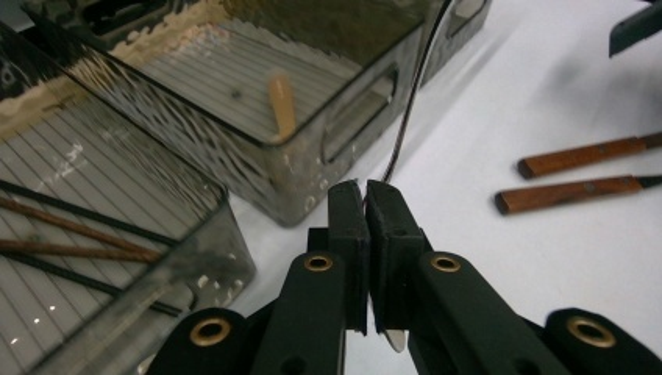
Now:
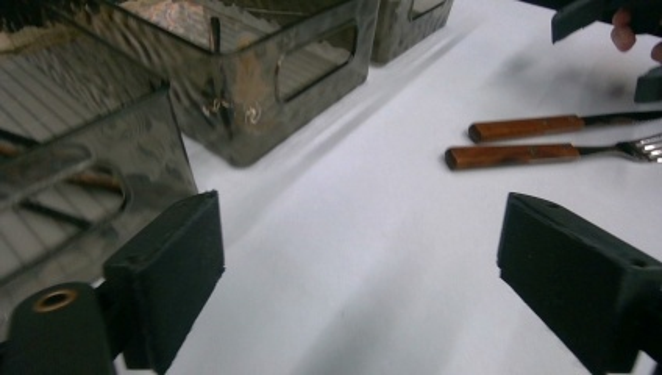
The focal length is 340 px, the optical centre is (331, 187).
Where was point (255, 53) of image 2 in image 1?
[303, 134]
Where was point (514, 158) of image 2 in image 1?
[570, 199]
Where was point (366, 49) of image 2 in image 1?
[406, 81]
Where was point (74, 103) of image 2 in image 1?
[123, 163]
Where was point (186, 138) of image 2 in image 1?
[233, 195]
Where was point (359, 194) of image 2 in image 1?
hidden
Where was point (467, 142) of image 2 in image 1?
[518, 180]
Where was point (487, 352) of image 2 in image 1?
out of view
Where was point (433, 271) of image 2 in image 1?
hidden
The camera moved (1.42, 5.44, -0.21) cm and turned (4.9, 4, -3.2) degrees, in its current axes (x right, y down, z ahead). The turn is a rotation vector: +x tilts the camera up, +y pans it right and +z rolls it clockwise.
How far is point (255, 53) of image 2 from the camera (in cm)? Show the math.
Same point in image 1: (303, 134)
Lens distortion: small
With the camera's turn undone = (303, 134) rotated by (-4.9, -4, 3.2) degrees = (282, 161)
Shift in y = 161 - 53 = 108 px
Pixels from centre = 161 - 187 = -26 px
Depth = (focal length * move down - pixels from centre * move ahead) / shift = (340 * 5.44 - (-26) * (-0.21)) / 108 = (1849.6 - 5.46) / 108 = 1844.14 / 108 = 17.1 cm
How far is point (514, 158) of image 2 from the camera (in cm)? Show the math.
Same point in image 1: (570, 199)
Lens distortion: small
With the camera's turn undone = (570, 199) rotated by (-4.9, -4, 3.2) degrees = (536, 239)
Shift in y = 239 - 158 = 81 px
Pixels from centre = 239 - 187 = 52 px
Depth = (focal length * move down - pixels from centre * move ahead) / shift = (340 * 5.44 - 52 * (-0.21)) / 81 = (1849.6 - (-10.92)) / 81 = 1860.52 / 81 = 23.0 cm
